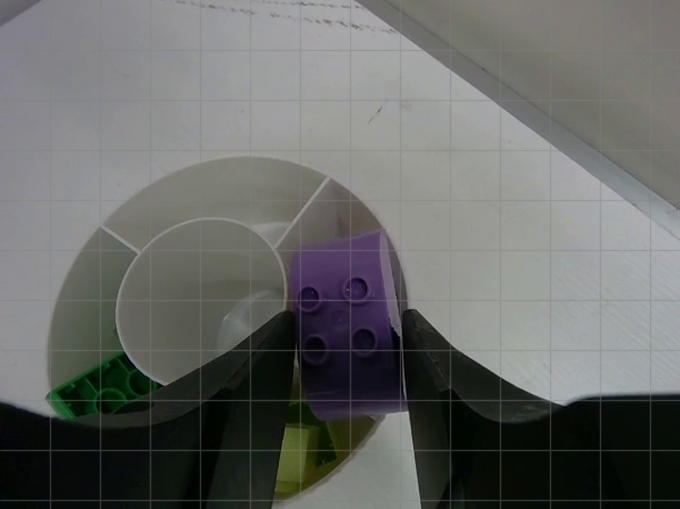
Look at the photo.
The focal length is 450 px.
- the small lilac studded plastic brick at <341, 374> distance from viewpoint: 5.4 inches
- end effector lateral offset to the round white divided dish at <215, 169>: 2.4 inches left
